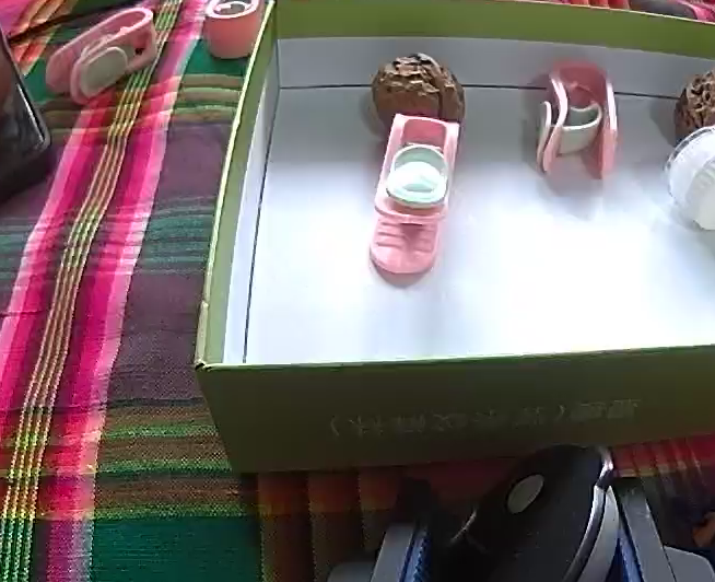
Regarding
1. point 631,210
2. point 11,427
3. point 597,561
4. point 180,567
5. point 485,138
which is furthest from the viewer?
point 485,138

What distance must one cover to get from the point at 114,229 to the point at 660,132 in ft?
0.59

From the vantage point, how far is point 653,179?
19.5 cm

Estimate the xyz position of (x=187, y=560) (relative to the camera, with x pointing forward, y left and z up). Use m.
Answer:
(0.124, 0.036, -0.052)

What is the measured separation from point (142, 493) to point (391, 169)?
94 mm

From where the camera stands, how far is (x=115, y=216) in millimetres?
190

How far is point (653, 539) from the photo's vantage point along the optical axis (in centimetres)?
8.7

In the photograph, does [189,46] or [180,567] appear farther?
[189,46]

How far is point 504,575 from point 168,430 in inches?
3.15

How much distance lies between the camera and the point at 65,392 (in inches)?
5.92

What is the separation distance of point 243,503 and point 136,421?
0.107 ft

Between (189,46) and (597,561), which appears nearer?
(597,561)

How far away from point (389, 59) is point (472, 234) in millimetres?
76

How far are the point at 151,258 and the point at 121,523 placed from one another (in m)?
0.07

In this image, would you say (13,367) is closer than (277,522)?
No

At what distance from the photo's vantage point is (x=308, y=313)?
0.16m

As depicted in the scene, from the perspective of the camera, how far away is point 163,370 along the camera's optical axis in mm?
153

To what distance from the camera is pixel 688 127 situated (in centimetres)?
19.9

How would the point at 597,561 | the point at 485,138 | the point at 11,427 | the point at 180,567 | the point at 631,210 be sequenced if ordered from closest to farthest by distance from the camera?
1. the point at 597,561
2. the point at 180,567
3. the point at 11,427
4. the point at 631,210
5. the point at 485,138

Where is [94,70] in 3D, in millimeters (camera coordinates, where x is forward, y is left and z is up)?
(225, 100, 79)

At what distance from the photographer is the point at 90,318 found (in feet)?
0.54

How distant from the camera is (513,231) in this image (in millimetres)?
180

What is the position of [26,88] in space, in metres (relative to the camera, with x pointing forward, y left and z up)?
(0.222, 0.127, 0.074)
